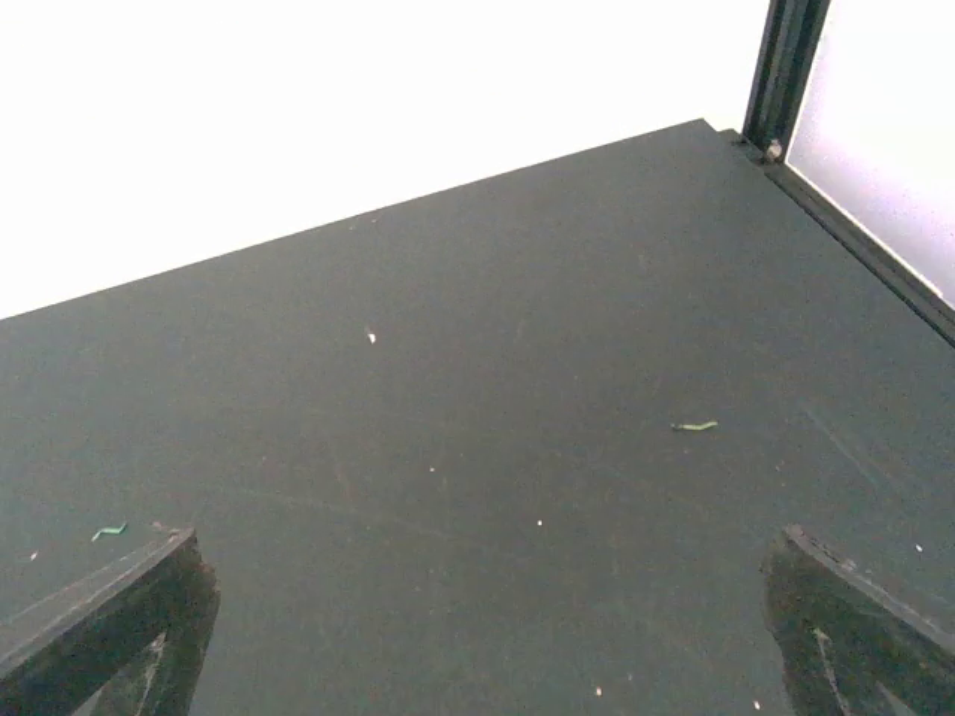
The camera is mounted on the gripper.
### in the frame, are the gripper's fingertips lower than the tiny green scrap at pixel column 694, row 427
Yes.

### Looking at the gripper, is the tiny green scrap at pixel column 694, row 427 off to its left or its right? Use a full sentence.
Relative to the end effector, the tiny green scrap at pixel column 694, row 427 falls on the right.

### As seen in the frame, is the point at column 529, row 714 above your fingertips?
No.

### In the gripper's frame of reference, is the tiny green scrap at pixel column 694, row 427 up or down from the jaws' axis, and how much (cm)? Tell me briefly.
Move the gripper 9.5 centimeters down.

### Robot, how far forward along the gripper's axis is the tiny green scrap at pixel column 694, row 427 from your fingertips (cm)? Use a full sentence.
Along the gripper's pointing direction, the tiny green scrap at pixel column 694, row 427 lies ahead of the fingertips by 19.3 centimeters.

